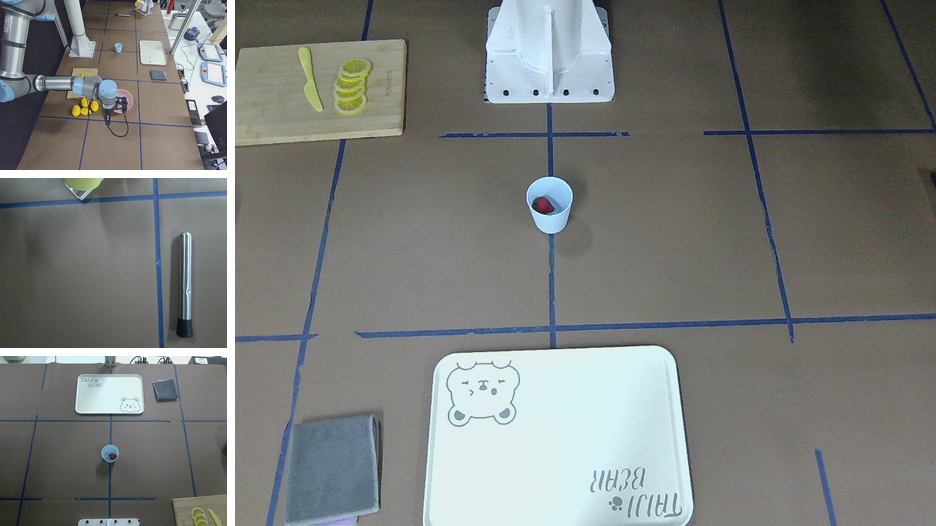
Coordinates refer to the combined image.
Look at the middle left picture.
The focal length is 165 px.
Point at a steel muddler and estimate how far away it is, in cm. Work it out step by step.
Location: (184, 284)
Opposite edges: (184, 232), (184, 337)
Size in pixels = 337 - 232 = 105 px
True size: about 21.4 cm
Depth = focal length * true size / size in pixels = 165 * 21.4 / 105 = 33.6 cm
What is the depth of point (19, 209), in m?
0.34
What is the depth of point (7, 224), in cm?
34.5
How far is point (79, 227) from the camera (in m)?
0.34
